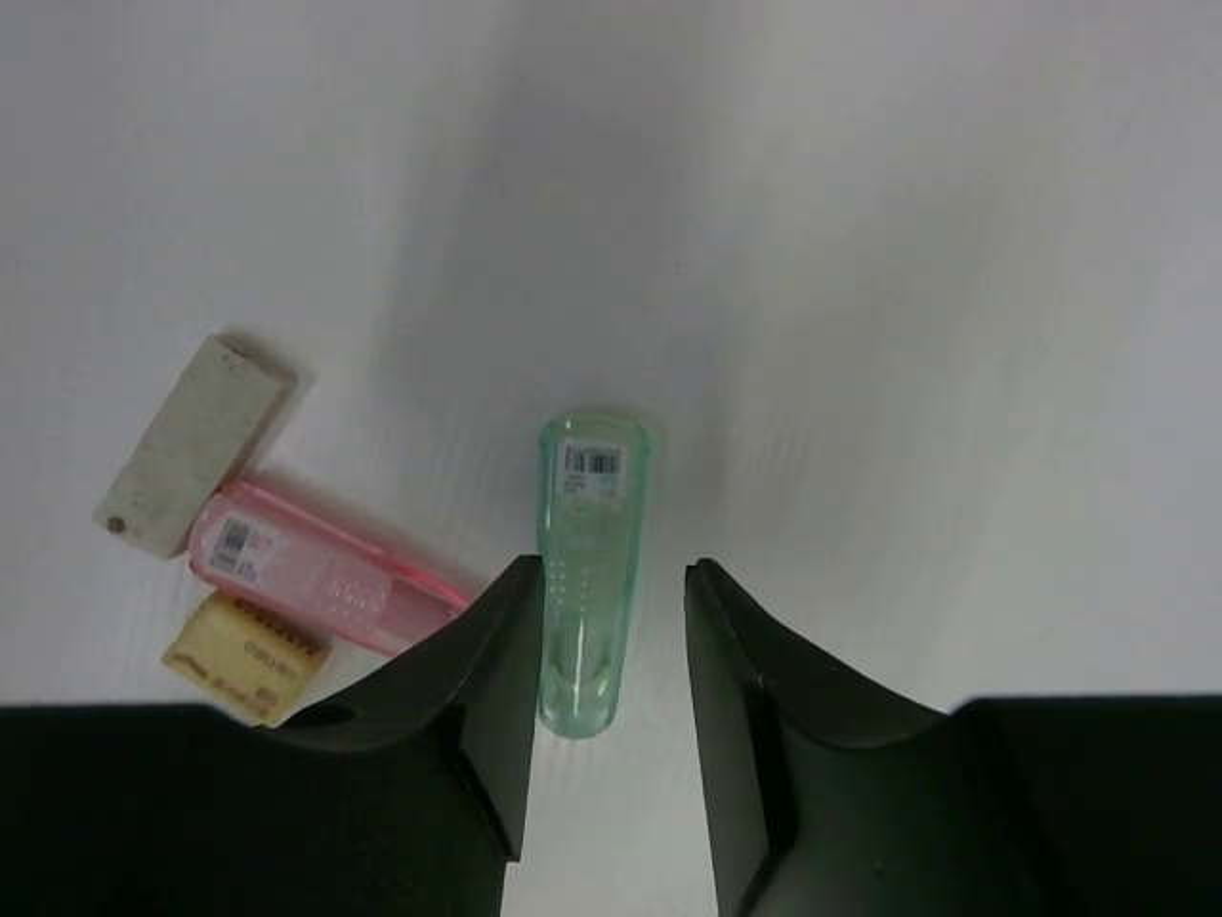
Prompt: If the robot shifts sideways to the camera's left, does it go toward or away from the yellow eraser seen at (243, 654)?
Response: toward

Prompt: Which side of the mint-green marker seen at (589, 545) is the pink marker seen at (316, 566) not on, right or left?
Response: right

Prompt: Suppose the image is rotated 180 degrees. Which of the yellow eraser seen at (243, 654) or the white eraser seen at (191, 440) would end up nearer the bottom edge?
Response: the white eraser

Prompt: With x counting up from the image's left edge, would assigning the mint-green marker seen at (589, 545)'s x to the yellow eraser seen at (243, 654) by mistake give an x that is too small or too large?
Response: too large

